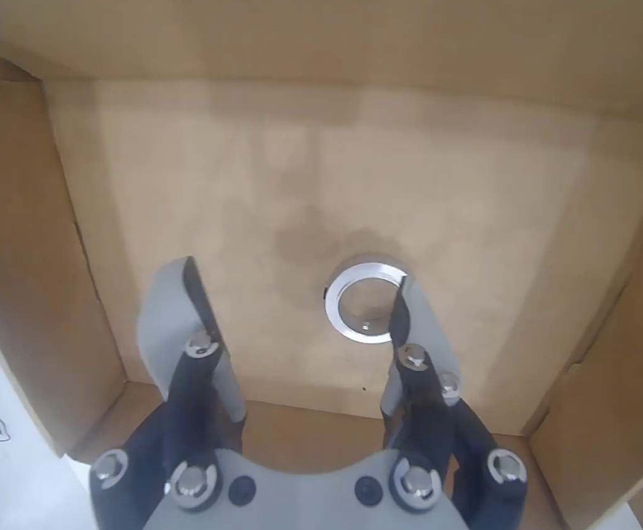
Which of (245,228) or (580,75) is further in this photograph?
(245,228)

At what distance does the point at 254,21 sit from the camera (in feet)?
0.314

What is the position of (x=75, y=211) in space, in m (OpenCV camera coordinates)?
(-0.149, -0.033, 0.173)

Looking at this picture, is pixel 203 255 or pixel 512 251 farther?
pixel 203 255

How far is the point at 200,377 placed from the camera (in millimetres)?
78

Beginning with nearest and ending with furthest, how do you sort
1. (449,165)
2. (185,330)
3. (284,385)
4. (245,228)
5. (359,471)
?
(359,471)
(185,330)
(449,165)
(245,228)
(284,385)

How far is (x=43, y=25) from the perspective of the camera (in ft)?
0.319

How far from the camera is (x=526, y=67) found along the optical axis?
0.341ft

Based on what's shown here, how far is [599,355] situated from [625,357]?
1.4 centimetres

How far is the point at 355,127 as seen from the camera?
0.461 ft

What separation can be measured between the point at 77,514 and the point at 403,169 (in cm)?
264.8

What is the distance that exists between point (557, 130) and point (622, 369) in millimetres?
114

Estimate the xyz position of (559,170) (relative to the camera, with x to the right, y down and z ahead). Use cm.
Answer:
(10.8, -4.3, 13.6)

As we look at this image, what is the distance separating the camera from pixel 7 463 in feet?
4.909

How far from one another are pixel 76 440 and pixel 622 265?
33.5 centimetres

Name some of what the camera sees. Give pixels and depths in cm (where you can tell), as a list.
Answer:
- open brown cardboard box (172, 160): 15.5 cm
- silver metal ring (333, 304)

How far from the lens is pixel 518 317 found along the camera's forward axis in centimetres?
16.6

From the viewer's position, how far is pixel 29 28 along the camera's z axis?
0.324 feet
